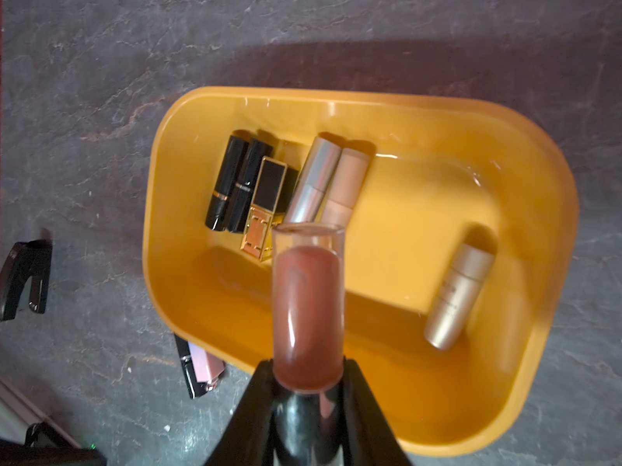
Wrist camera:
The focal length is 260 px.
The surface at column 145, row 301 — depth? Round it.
30 centimeters or so.
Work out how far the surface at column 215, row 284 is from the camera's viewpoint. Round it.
Somewhere near 24 centimeters.
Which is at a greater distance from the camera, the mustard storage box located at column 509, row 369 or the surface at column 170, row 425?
The surface at column 170, row 425 lies farther out.
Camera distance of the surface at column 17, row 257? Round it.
Estimated at 34 centimeters.
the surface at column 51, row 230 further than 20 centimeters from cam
yes
